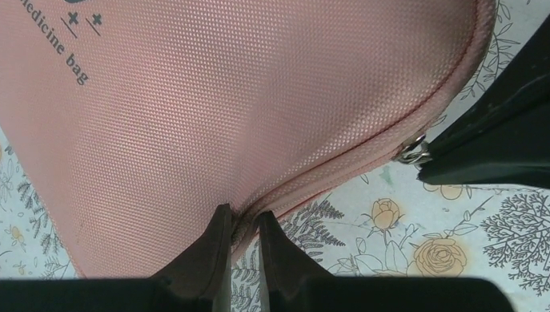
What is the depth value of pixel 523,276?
7.5 inches
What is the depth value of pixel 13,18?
6.1 inches
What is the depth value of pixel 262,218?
5.0 inches
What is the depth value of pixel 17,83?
6.4 inches
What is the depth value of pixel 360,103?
4.5 inches
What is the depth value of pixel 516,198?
7.4 inches
